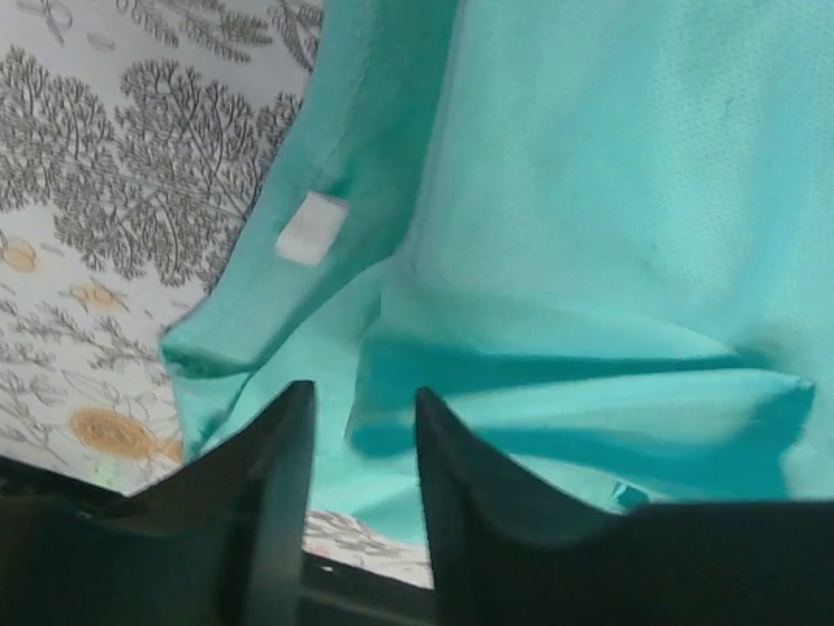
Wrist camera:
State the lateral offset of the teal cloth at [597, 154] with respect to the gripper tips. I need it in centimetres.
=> 6.0cm right
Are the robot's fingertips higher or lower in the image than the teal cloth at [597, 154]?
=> lower
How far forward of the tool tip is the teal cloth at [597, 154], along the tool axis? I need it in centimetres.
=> 5.1cm
